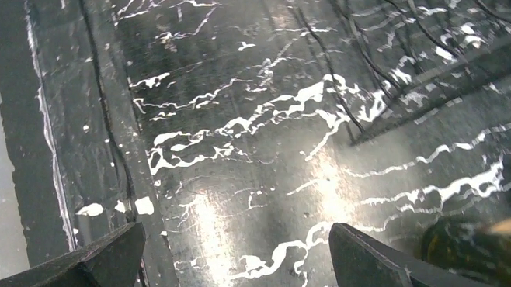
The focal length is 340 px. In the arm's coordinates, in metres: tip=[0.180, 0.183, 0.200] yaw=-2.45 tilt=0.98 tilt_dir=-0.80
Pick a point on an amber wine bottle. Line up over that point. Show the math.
Amber wine bottle: at (510, 254)
Going straight down, the gripper lands at: (258, 222)
Error right in the image: about 0.157 m
Error up in the image: about -0.019 m
Image right, in the arm's axes = (cos(yaw), sin(yaw)) = (cos(-2.45), sin(-2.45)) = (-0.770, -0.638)
Image up, in the arm's axes = (-sin(yaw), cos(yaw)) = (0.638, -0.770)
Move = error right * image right + error up * image up = 0.157 * (-0.770, -0.638) + (-0.019) * (0.638, -0.770) = (-0.133, -0.086) m
Goal = tip + move = (0.180, 0.183) + (-0.133, -0.086) = (0.047, 0.097) m
Distance to move = sqrt((-0.133)^2 + (-0.086)^2) = 0.158 m
Lined up to begin with (within 0.02 m)? 0.158 >= 0.02, so no
